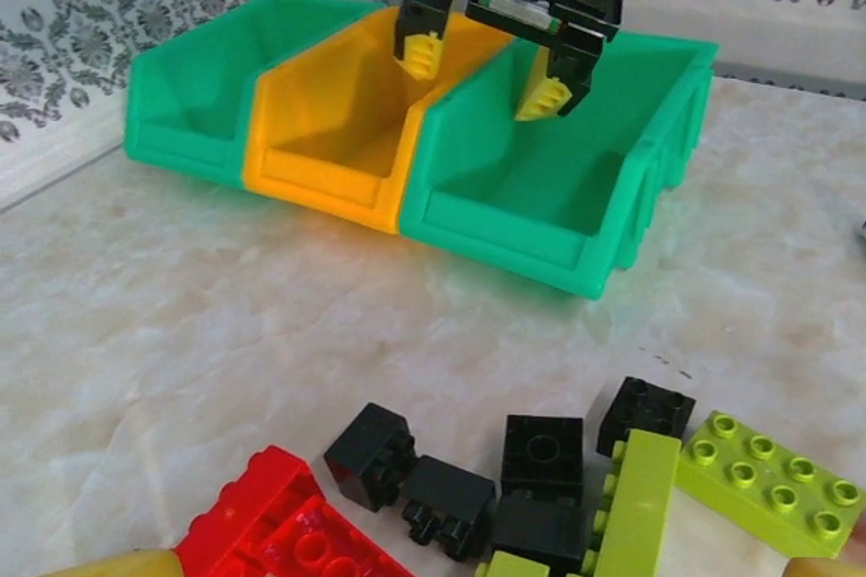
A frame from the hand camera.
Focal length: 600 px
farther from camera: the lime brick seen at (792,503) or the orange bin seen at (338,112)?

The orange bin.

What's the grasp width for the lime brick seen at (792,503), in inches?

1.4 in.

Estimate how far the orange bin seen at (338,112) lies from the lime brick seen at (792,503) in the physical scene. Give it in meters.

0.370 m.

